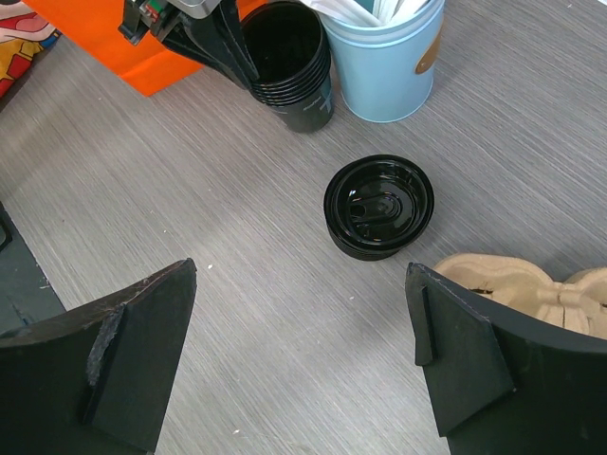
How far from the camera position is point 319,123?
0.422 metres

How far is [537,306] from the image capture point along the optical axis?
30.6 centimetres

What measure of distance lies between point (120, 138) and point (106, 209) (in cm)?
10.2

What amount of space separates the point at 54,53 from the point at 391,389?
68.4 centimetres

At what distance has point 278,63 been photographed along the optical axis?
0.397 meters

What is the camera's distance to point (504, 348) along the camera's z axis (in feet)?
0.247

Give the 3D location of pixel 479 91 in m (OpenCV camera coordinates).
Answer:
(0.193, -0.150, 0.408)

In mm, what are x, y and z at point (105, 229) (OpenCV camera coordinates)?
(-267, 4, 495)

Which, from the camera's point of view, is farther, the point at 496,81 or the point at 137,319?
the point at 496,81

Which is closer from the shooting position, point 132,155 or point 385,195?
point 385,195

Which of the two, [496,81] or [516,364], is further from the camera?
[496,81]

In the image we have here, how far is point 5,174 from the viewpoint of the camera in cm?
55.8

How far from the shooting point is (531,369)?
66mm

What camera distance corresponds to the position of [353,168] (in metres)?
0.335

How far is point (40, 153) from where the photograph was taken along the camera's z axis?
0.549 metres

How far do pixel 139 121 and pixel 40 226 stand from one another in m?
0.207

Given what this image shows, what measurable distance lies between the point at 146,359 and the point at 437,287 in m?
0.088

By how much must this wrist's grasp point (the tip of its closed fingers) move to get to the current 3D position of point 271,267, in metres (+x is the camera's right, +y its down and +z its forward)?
(-0.036, 0.029, 0.279)

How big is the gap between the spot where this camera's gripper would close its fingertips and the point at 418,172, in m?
0.205

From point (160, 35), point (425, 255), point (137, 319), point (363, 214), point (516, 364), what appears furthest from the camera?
point (425, 255)

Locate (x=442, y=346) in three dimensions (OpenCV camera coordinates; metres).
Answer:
(0.040, 0.035, 0.108)

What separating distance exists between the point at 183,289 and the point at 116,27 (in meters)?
0.389

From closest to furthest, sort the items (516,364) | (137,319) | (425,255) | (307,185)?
(516,364)
(137,319)
(425,255)
(307,185)

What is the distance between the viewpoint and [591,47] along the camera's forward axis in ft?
1.274

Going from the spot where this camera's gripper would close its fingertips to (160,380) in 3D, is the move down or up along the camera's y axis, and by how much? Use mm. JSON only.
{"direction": "down", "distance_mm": 30}

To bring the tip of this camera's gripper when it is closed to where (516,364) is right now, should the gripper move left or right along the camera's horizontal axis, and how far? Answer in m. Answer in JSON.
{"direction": "right", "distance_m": 0.043}

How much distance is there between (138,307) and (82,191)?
0.500 m
